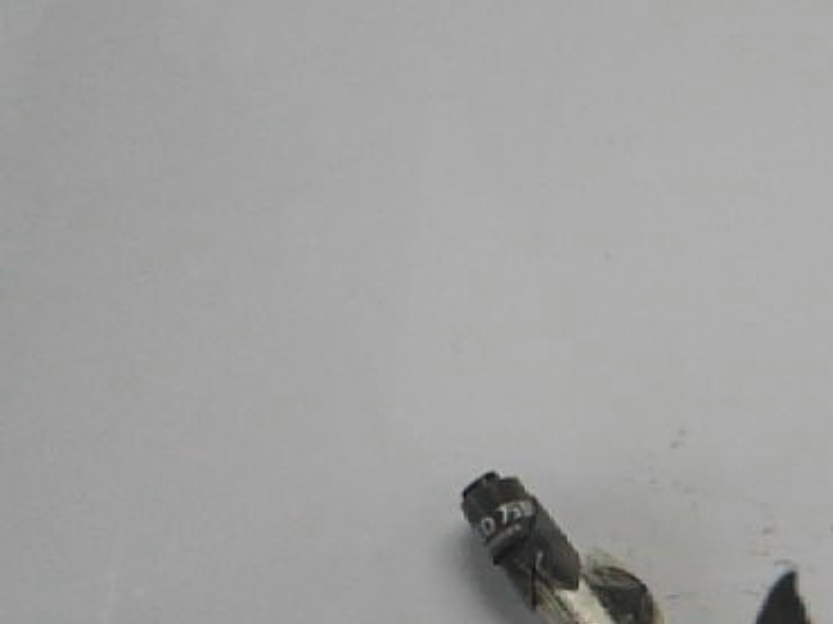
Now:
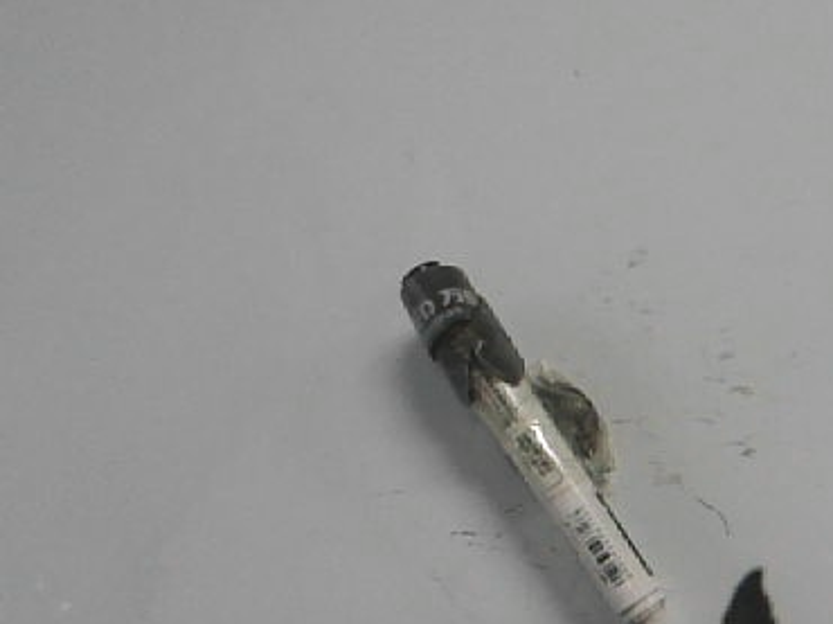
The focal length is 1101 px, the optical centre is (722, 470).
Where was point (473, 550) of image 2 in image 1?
out of view
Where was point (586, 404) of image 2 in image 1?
[640, 588]
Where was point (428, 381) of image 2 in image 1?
[491, 566]
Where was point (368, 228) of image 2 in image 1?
[422, 422]
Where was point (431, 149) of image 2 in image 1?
[475, 342]
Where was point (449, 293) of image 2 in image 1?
[507, 509]
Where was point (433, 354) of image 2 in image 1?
[496, 565]
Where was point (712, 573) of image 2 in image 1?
out of view
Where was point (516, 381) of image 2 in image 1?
[575, 586]
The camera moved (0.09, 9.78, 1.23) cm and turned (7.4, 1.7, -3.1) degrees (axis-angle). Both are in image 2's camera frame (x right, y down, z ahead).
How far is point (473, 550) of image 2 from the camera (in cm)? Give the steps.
Same point in image 1: out of view, so can't triangulate
Estimated depth ~ 32.6 cm
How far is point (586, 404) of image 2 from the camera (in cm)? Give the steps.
Same point in image 1: (640, 588)
Lens distortion: small
With the camera's turn undone = (640, 588) rotated by (-7.4, -1.7, 3.1) degrees = (594, 729)
Shift in y = 729 - 404 = 325 px
Pixels from centre = 729 - 470 = 259 px
Depth = (focal length * move down - pixels from centre * move ahead) / shift = (1101 * 9.78 - 259 * 1.23) / 325 = (10767.78 - 318.57) / 325 = 10449.21 / 325 = 32.2 cm
